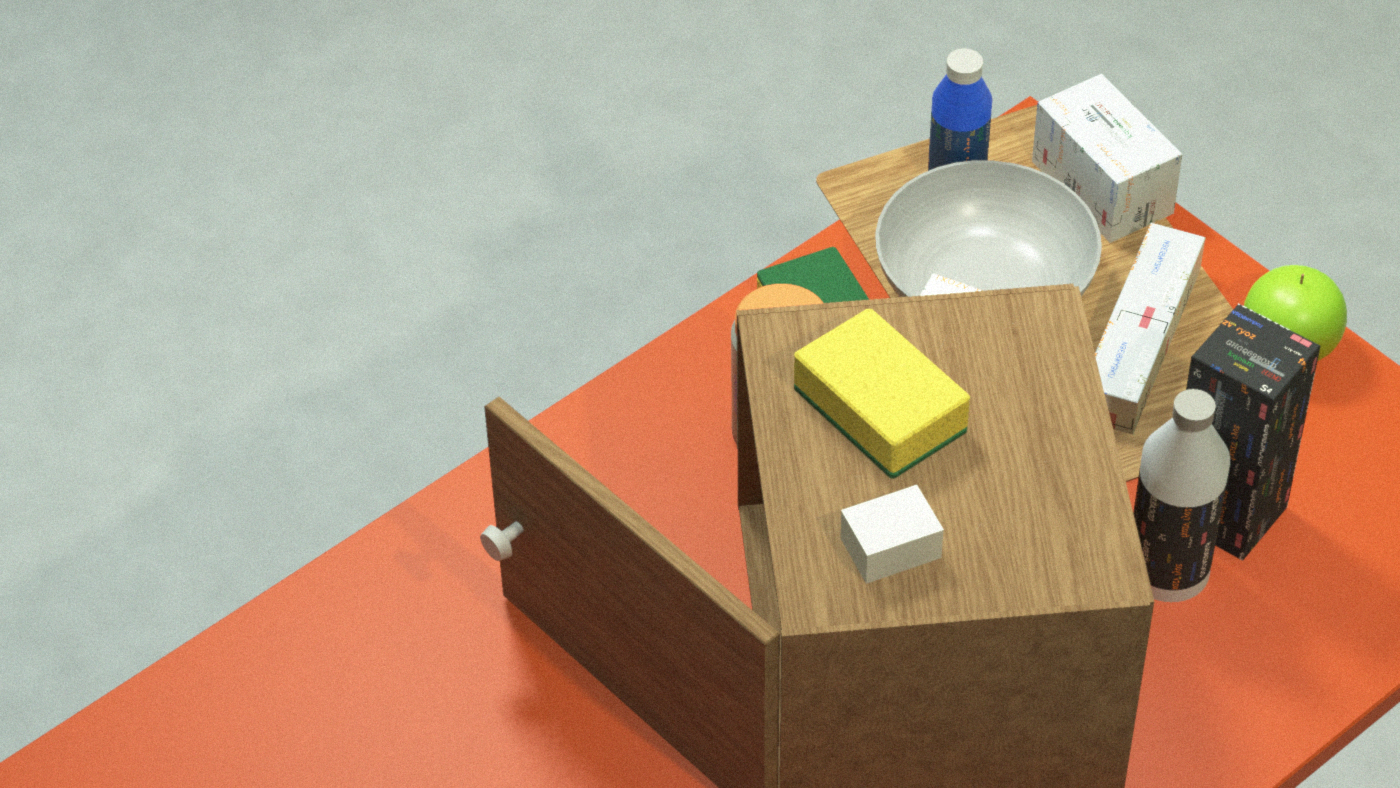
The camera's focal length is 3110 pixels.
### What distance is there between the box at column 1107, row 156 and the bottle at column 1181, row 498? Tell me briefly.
Close to 42 cm.

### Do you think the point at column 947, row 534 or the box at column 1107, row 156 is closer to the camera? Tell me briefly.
The point at column 947, row 534 is the nearer one.

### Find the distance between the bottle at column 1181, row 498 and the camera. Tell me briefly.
Roughly 230 cm from the viewpoint.

